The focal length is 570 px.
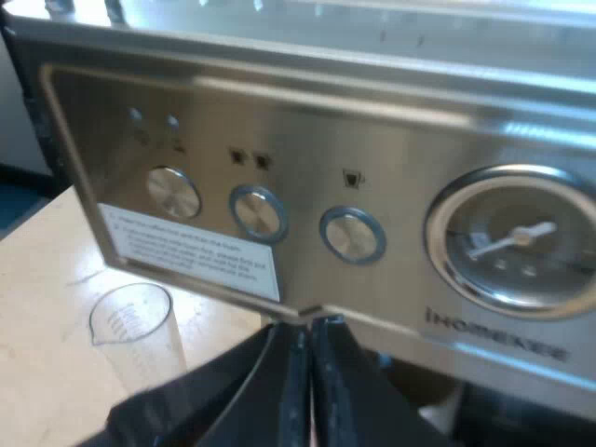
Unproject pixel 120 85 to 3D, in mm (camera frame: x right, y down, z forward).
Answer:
(-53, -42, 162)

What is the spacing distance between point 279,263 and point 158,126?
0.056 metres

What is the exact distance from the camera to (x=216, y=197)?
0.575 feet

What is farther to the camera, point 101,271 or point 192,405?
point 101,271

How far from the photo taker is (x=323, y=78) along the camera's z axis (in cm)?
13.5

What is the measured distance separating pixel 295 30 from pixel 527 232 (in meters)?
0.076

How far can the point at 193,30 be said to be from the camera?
14.8 centimetres

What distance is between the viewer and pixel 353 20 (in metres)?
0.145

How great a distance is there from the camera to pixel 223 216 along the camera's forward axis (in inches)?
7.06

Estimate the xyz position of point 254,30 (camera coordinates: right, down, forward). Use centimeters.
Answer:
(-1.3, -5.2, 14.5)

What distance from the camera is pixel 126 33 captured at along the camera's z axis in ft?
0.495

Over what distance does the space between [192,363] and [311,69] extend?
0.370 m

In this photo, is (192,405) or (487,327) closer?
(487,327)

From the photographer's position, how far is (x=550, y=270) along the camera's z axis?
0.144 m

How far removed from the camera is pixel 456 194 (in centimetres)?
14.0

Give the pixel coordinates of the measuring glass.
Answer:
(135, 326)

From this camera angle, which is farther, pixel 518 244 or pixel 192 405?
pixel 192 405

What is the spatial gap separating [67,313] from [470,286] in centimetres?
44.8
